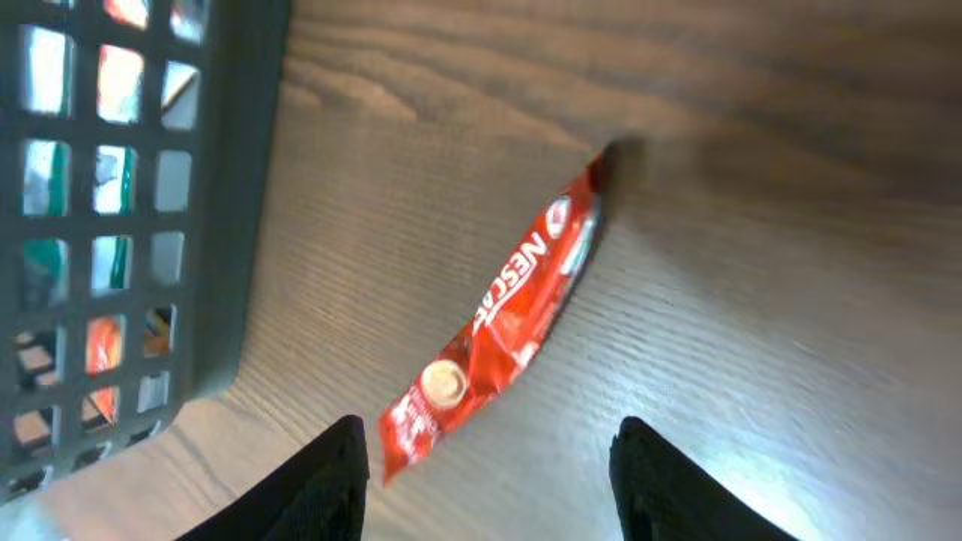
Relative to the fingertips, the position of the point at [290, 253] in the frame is higher.
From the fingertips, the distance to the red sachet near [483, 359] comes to 3.3 inches.
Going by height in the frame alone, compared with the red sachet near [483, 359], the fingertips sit lower.
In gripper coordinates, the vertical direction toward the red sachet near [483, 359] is down.
